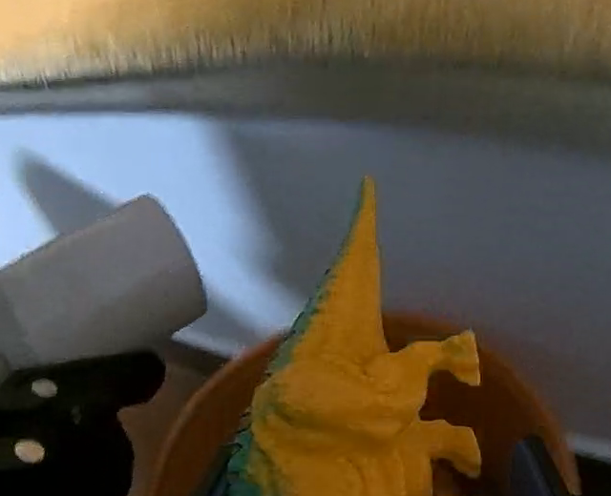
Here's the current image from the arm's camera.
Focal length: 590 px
How far is point (69, 152) from where the picture was taken?
Answer:
38.3 cm.
What is the depth value of point (494, 398)?
Answer:
31.8 cm.
Find the depth of point (190, 78).
Answer:
22.8 cm.
Distance of point (225, 262) from the lens?
Answer:
41.7 cm.
Where along the depth axis is point (476, 93), counting from the camera?
Answer:
17.5 cm.
What's the range from the camera to point (294, 108)?
Answer:
22.1 cm.
Depth estimate for point (226, 39), please.
Answer:
18.6 cm.
